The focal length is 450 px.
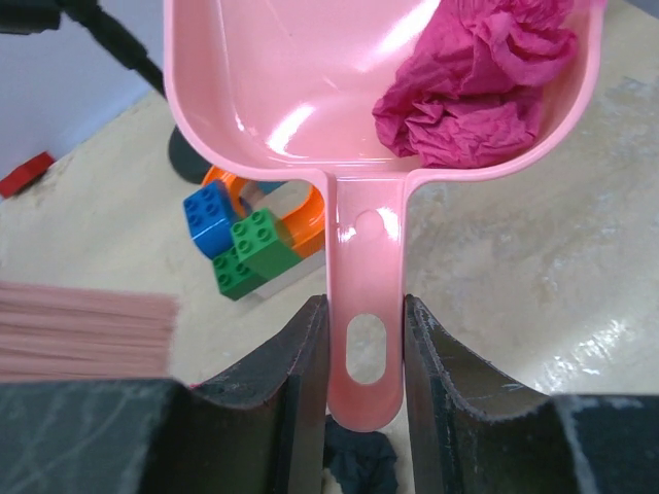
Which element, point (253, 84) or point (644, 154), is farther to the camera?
point (644, 154)

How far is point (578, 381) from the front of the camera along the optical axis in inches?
9.62

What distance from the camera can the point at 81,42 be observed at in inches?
21.13

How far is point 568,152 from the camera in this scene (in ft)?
1.00

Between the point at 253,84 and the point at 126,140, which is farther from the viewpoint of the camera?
the point at 126,140

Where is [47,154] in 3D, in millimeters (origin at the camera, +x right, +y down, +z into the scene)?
(-355, -116, 599)

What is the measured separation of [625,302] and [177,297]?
13.62 inches

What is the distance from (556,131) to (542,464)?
113mm

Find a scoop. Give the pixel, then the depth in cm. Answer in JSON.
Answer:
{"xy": [276, 93], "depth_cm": 17.0}

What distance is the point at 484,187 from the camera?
32.2cm

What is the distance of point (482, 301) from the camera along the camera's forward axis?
0.29 metres

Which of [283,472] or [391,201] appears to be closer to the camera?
[283,472]

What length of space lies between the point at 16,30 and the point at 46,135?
32.7 cm

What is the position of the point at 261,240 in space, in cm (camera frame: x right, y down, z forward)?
(-4.6, -0.4, 31.1)

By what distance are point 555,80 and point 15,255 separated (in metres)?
0.59

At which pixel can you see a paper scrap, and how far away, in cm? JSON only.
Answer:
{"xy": [482, 89], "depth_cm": 13.3}

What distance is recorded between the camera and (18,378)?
0.15 meters

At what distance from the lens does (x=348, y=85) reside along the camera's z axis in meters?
0.16

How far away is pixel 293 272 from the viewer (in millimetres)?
348
